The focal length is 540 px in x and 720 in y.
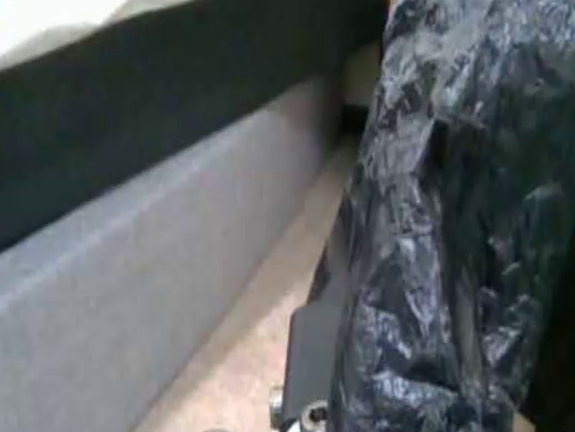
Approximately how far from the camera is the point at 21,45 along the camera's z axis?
376 millimetres

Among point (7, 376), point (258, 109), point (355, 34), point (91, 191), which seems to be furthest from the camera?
point (355, 34)

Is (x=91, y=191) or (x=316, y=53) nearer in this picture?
(x=91, y=191)

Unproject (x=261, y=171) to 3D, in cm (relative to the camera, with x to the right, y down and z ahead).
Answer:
(-3.5, -4.4, 74.6)

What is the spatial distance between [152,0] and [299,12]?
297 mm

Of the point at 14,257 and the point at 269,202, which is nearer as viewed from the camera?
the point at 14,257

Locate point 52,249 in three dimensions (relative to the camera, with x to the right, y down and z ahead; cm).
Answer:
(-19.0, 2.1, 45.1)

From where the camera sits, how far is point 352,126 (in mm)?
1150

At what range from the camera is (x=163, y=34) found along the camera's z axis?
523mm

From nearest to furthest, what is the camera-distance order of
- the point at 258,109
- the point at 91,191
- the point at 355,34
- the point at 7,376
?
the point at 7,376 < the point at 91,191 < the point at 258,109 < the point at 355,34

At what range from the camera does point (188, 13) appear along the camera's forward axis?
1.785ft

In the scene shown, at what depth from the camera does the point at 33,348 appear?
43.4 centimetres

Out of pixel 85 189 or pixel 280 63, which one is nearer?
pixel 85 189

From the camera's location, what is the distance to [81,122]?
465 millimetres

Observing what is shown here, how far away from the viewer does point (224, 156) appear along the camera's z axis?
0.653 m

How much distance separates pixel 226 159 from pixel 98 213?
0.196 m

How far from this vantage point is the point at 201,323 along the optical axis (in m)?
0.642

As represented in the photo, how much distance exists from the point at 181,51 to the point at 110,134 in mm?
100

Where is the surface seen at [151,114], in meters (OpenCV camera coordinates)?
(-0.129, -0.072, 0.537)

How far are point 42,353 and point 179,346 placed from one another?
0.598 ft

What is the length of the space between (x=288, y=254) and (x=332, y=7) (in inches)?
10.92

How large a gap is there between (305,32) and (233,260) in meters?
0.254

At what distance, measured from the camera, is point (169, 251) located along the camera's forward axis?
57.2cm
